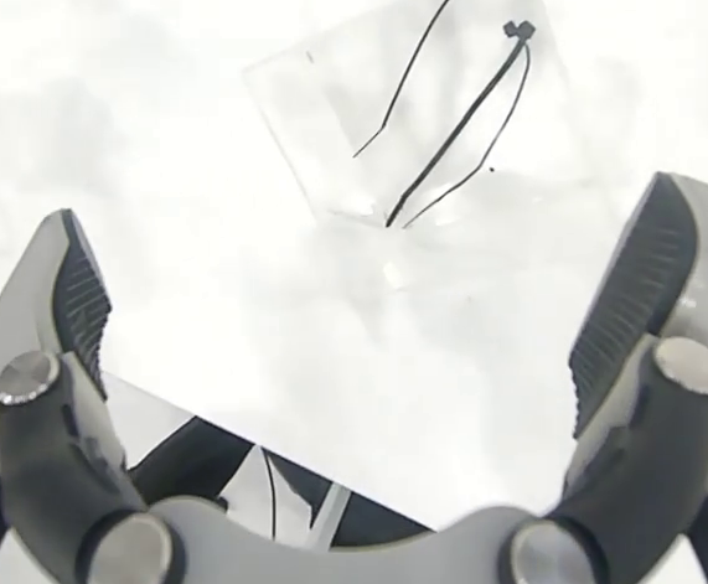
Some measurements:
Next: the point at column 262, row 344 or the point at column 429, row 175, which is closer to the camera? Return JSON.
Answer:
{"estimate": "point at column 429, row 175"}
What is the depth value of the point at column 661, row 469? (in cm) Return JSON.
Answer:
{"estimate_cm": 6.9}
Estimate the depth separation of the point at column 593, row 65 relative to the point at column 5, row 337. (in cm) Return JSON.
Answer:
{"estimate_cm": 7.5}
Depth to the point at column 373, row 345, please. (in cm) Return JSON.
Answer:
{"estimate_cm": 27.8}
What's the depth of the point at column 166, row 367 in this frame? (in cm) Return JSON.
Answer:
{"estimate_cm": 35.1}
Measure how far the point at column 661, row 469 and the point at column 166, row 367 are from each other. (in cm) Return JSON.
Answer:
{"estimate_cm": 32.0}
